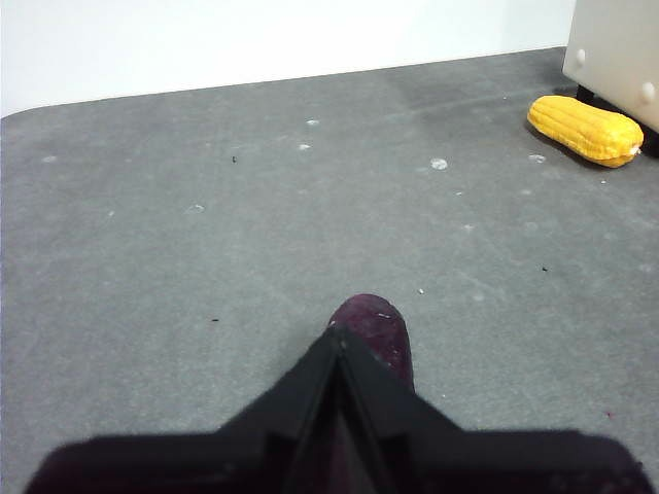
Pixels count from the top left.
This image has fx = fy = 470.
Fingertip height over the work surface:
110mm
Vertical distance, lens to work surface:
206mm
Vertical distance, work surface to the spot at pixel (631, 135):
35mm
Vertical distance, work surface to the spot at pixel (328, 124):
0mm
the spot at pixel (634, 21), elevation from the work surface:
105mm
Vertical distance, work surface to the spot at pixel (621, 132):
37mm
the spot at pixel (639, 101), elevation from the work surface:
44mm
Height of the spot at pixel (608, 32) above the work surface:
89mm
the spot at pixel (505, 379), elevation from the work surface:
0mm
